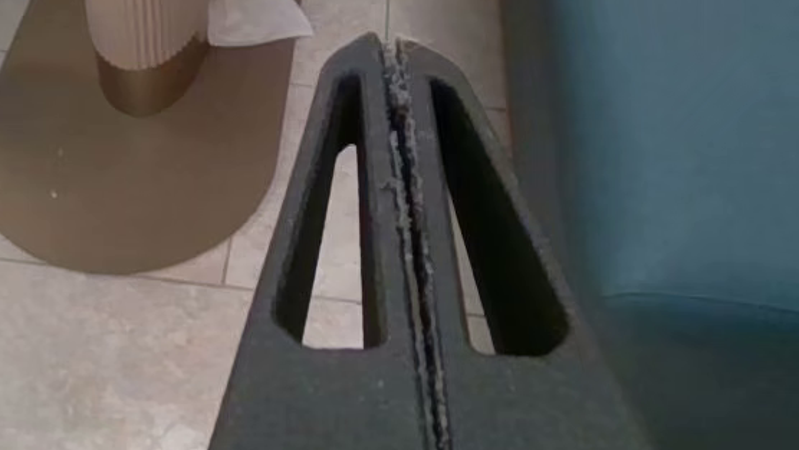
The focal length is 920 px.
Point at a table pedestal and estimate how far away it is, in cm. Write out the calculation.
Pixel: (135, 112)
Edges: (4, 60), (284, 107)
Span in pixels = sqrt((284 - 4)^2 + (107 - 60)^2) = 284 px
Actual span: about 38.1 cm
Distance = focal length * actual span / span in pixels = 920 * 38.1 / 284 = 123.4 cm
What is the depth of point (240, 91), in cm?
121.9
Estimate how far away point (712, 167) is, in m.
0.670
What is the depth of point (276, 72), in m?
1.245
